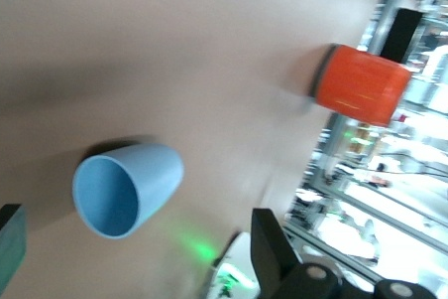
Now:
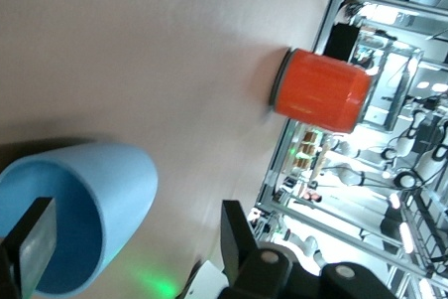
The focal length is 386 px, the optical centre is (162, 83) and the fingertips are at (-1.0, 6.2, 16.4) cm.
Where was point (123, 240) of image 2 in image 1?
[154, 209]
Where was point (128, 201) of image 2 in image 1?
[157, 184]
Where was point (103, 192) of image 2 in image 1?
[139, 178]
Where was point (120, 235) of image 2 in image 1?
[151, 206]
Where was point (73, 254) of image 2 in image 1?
[122, 214]
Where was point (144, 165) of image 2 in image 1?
[171, 160]
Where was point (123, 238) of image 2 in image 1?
[154, 208]
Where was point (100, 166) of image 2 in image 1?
[141, 162]
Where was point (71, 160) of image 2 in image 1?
[123, 158]
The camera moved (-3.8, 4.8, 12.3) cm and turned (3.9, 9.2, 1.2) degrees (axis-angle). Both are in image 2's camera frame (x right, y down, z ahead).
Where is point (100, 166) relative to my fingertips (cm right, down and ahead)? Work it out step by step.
Match in image 1: (141, 162)
Lens distortion: small, but the point shifts too little to triangulate reliably
Depth by eye ≈ 23.0 cm
Right of the camera = (x - centre x) · depth / focal length = (100 - 162) · 23.0 / 386 = -3.7 cm
Down from the camera = (y - centre y) · depth / focal length = (166 - 83) · 23.0 / 386 = 4.9 cm
Offset = (right, down, depth) - fingertips = (-3.7, 4.9, 23.0) - (-1.0, 6.2, 16.4) = (-2.7, -1.3, 6.6) cm
Is that point where the fingertips would close? no
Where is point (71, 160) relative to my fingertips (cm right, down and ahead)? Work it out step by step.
Match in image 1: (123, 158)
Lens distortion: small, but the point shifts too little to triangulate reliably
Depth by eye ≈ 21.8 cm
Right of the camera = (x - centre x) · depth / focal length = (71 - 162) · 21.8 / 386 = -5.1 cm
Down from the camera = (y - centre y) · depth / focal length = (160 - 83) · 21.8 / 386 = 4.3 cm
Offset = (right, down, depth) - fingertips = (-5.1, 4.3, 21.8) - (-1.0, 6.2, 16.4) = (-4.1, -1.9, 5.4) cm
Is that point where the fingertips would close? no
